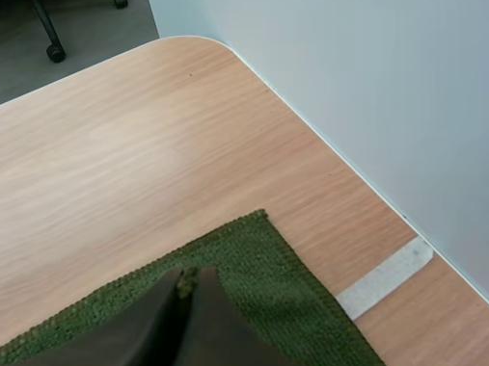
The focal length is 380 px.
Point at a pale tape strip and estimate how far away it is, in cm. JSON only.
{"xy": [387, 278], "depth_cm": 16.4}
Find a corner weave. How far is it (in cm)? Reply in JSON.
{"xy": [259, 267], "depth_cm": 16.9}
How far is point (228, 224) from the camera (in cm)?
18.4
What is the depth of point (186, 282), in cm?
10.3
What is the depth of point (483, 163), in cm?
12.4
